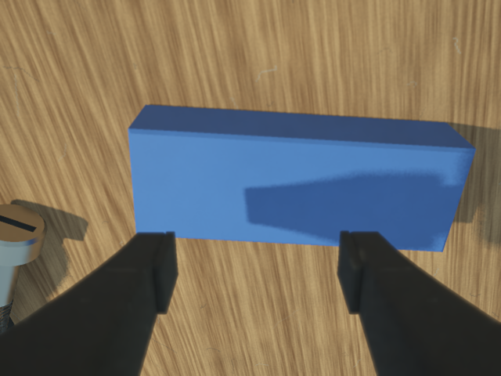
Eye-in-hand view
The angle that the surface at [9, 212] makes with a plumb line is 0°.
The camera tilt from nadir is 28°.
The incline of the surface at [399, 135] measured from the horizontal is 90°.
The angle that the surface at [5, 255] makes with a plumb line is 71°.
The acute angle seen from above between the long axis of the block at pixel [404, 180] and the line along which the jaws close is 4°.
